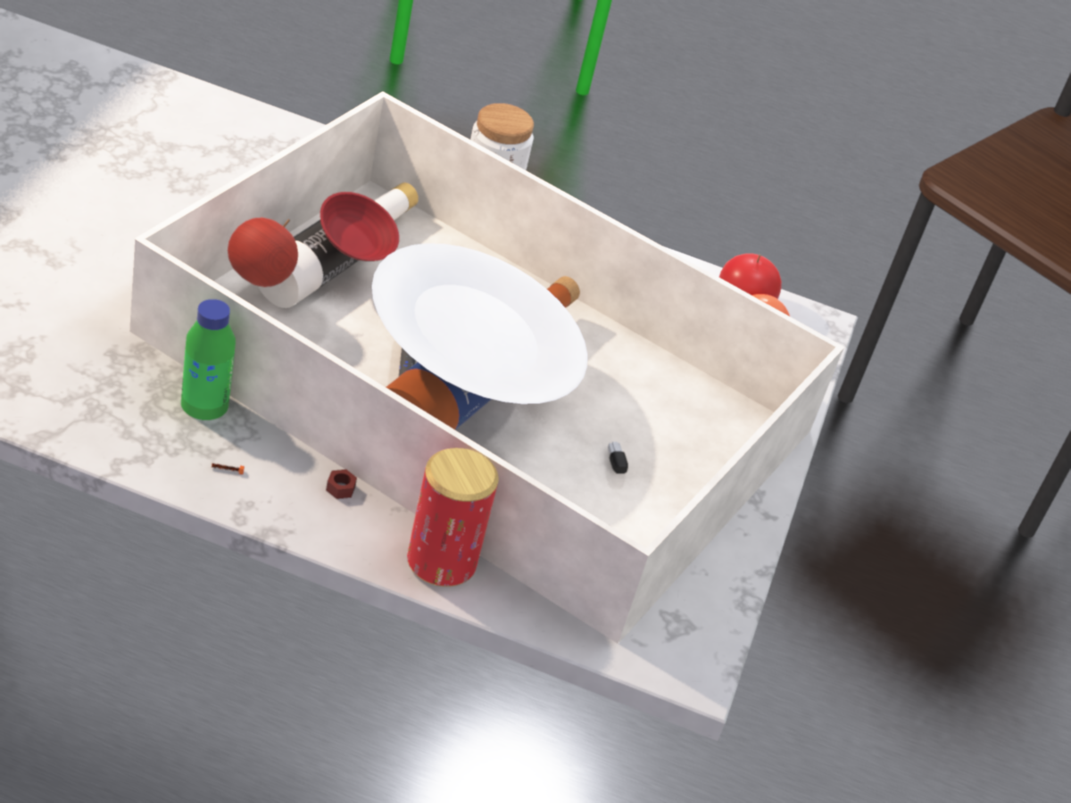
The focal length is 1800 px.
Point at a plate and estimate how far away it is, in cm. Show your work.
Location: (479, 323)
Opposite edges: (375, 271), (583, 375)
Span in pixels = sqrt((583 - 375)^2 + (375 - 271)^2) = 233 px
Real span ≈ 23.0 cm
Distance = focal length * real span / span in pixels = 1800 * 23.0 / 233 = 177.7 cm
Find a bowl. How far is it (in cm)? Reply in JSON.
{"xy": [359, 227], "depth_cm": 193.7}
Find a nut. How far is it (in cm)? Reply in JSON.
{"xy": [341, 478], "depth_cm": 173.1}
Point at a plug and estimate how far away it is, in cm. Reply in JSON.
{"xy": [618, 458], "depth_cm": 181.4}
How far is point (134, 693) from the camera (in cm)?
234.6
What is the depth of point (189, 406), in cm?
175.5
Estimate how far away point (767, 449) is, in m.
1.778
